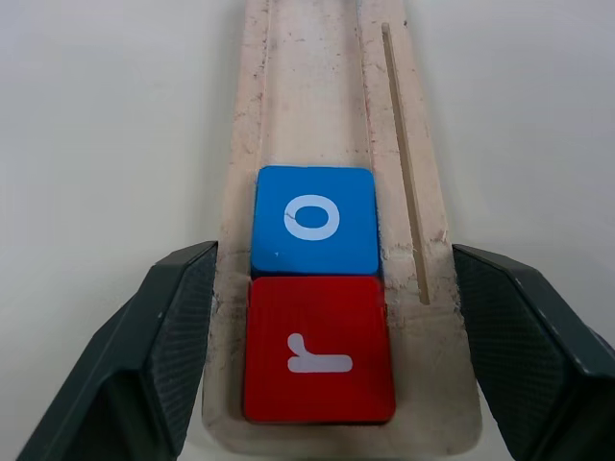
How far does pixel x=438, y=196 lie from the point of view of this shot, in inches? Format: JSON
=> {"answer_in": 4.1}
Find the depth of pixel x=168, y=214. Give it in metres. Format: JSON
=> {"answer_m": 0.118}
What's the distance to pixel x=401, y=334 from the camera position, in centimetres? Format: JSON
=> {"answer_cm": 8.7}
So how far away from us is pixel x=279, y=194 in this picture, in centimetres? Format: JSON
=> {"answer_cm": 10.1}
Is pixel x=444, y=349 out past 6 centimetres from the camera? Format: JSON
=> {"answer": true}
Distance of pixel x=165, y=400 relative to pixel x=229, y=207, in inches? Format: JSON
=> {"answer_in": 2.1}
